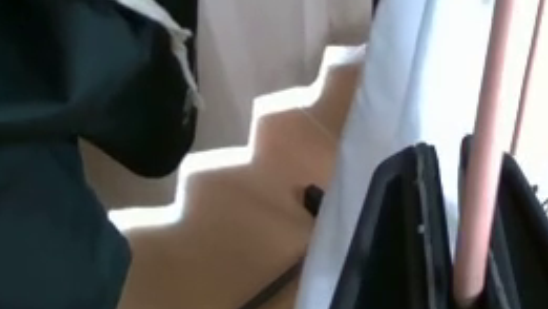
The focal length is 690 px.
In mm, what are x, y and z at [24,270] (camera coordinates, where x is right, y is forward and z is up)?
(-152, 452, -72)

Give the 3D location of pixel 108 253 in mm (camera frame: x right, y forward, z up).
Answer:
(-126, 560, -78)

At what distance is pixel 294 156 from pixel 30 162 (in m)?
1.044

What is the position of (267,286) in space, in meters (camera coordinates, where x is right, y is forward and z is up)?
(-0.010, 1.290, -0.247)

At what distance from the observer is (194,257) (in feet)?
4.415

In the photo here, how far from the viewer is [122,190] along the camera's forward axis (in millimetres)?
1360

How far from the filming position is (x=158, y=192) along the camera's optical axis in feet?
4.547

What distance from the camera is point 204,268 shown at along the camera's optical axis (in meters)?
1.329

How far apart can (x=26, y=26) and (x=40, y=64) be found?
25 millimetres

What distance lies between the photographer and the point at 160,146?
0.696 meters

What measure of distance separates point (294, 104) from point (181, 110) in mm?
878

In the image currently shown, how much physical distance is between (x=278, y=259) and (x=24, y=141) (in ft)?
3.100

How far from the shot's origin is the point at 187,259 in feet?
4.409

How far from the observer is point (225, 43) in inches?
50.67

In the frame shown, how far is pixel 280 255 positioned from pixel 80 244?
84.4 cm

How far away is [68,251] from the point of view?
0.495m

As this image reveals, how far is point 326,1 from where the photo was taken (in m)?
1.422

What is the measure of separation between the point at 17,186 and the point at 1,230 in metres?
0.027
